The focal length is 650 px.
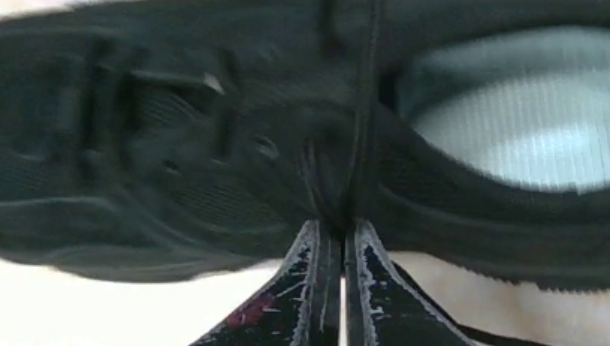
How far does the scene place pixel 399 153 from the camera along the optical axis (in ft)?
0.51

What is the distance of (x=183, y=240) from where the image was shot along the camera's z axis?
0.18 m

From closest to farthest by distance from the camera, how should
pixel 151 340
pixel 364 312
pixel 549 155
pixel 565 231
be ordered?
1. pixel 364 312
2. pixel 565 231
3. pixel 549 155
4. pixel 151 340

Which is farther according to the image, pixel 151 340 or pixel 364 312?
pixel 151 340

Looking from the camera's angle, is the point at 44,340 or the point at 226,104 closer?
the point at 226,104

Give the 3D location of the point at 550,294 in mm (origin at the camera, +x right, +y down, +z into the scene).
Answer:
(90, 44, 231)

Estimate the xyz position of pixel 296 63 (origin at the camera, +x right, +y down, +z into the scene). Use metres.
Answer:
(-0.002, -0.028, 0.163)

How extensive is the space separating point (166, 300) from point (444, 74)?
136 mm

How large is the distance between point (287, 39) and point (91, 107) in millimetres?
57

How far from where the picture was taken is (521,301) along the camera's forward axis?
23.2 centimetres

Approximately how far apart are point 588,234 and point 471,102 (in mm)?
49

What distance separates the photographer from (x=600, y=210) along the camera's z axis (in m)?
0.15

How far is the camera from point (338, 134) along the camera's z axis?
158 mm

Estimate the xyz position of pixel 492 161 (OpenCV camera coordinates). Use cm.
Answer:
(5.4, -0.3, 18.1)

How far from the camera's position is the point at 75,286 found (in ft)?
0.83

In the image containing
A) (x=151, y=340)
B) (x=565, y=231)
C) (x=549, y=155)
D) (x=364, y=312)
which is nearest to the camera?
(x=364, y=312)

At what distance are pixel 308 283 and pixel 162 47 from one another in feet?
0.30

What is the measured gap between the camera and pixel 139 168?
0.17 metres

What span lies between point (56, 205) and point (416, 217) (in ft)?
0.32

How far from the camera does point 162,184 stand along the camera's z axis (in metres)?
0.17

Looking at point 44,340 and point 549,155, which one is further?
point 44,340

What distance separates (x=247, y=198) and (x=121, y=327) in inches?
4.24

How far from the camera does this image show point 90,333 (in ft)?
0.82
